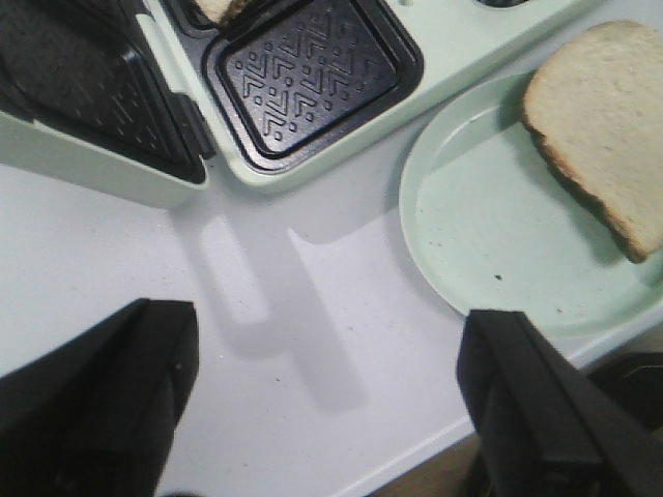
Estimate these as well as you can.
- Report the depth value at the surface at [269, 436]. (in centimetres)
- about 35.5 centimetres
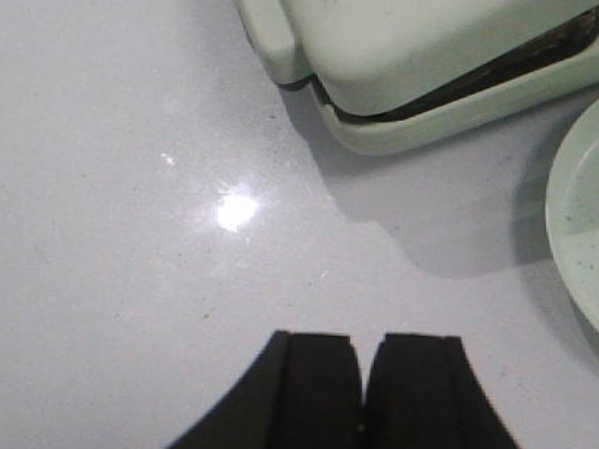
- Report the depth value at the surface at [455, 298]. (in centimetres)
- about 36.0 centimetres
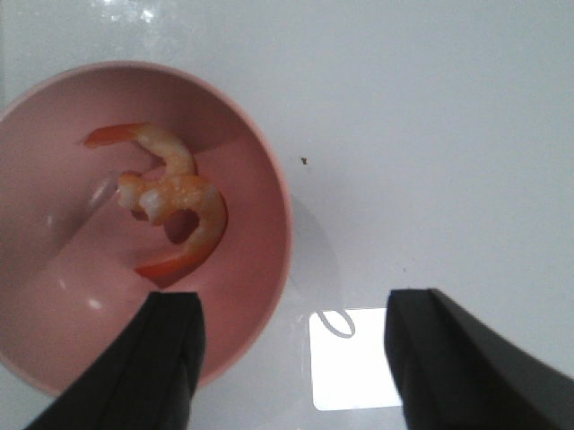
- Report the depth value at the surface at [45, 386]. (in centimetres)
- about 17.4 centimetres
